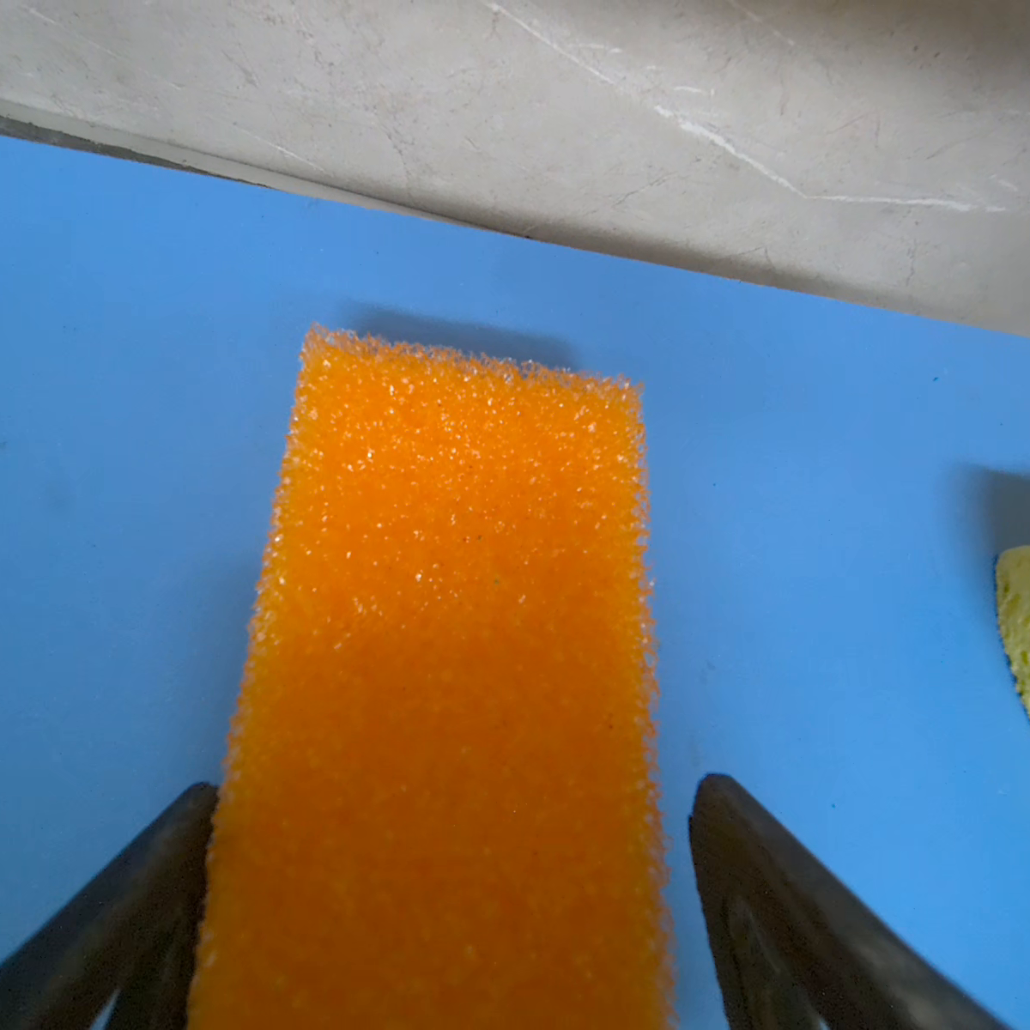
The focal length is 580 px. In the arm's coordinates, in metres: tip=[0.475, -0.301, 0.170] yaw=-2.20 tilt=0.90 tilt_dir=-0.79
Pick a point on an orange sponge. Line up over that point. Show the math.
Orange sponge: at (457, 625)
Spot straight below the gripper: (441, 816)
Gap right in the picture: about -0.001 m
Gap up in the picture: about 0.027 m
Picture right, in the arm's axes = (cos(yaw), sin(yaw)) = (cos(-2.20), sin(-2.20)) = (-0.589, -0.808)
Picture up, in the arm's axes = (-sin(yaw), cos(yaw)) = (0.808, -0.589)
Move = gap right * picture right + gap up * picture up = -0.001 * (-0.589, -0.808) + 0.027 * (0.808, -0.589) = (0.022, -0.015) m
Target = tip + move = (0.475, -0.301) + (0.022, -0.015) = (0.497, -0.316) m
Length of the move = sqrt(0.022^2 + (-0.015)^2) = 0.027 m
Lined up to begin with (within 0.02 m)? 0.027 >= 0.02, so no
